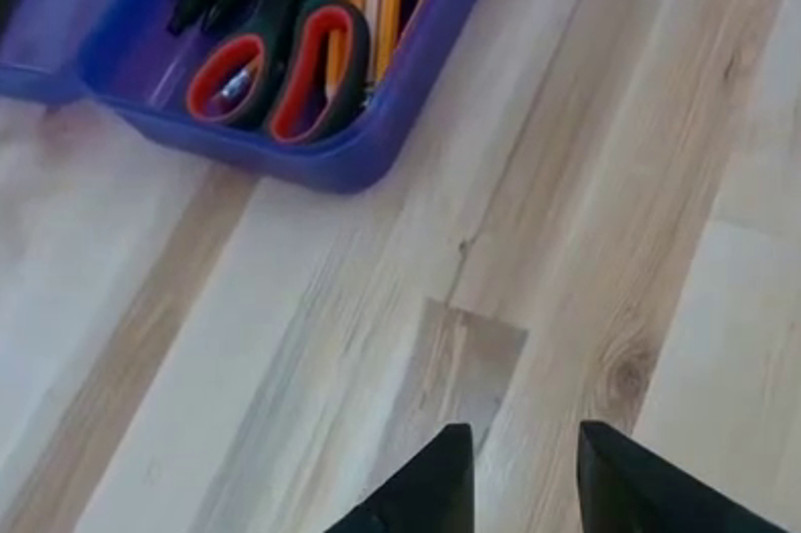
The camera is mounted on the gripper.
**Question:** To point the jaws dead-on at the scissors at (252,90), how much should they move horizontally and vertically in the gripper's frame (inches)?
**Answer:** left by 3.8 in / up by 2.3 in

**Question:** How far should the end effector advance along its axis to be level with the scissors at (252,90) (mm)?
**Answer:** 177 mm

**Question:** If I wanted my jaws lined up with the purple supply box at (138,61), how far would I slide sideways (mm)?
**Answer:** left by 158 mm

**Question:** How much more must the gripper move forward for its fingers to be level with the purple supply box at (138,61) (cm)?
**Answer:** 21.5 cm

